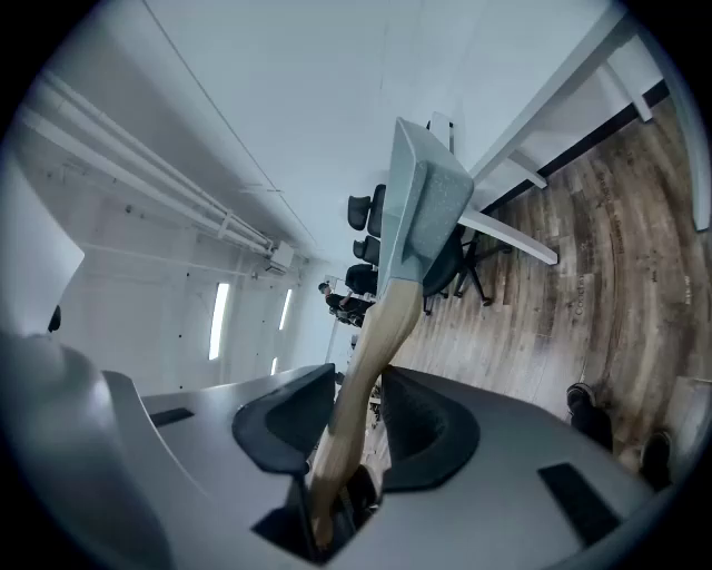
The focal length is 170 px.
Find the depth of the spot at [373, 154]. I need it in m. Format: JSON
Answer:
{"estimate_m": 1.03}
Distance of the spot at [342, 241] from the lens in m? Format: JSON
Answer:
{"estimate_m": 3.38}
Assess if the spot at [260, 205] is at a larger distance from the camera than the spot at [267, 312]. Format: JSON
Answer:
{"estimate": false}
From this vantage point, how far off is the spot at [245, 175] in m? Format: JSON
Answer:
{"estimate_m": 1.55}
How much is the distance from the spot at [342, 241] to the spot at [267, 312] in m? Format: JSON
Answer:
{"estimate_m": 3.51}
What distance separates the spot at [415, 364] from the camera in m? Format: JSON
Answer:
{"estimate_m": 2.06}
How far does the spot at [437, 303] lie from the point of view of this shot in m? Format: JSON
Answer:
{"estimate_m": 1.94}
What is the Euclidean distance between the spot at [260, 205] and the spot at [437, 303] in m? Format: JSON
Answer:
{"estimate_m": 2.98}
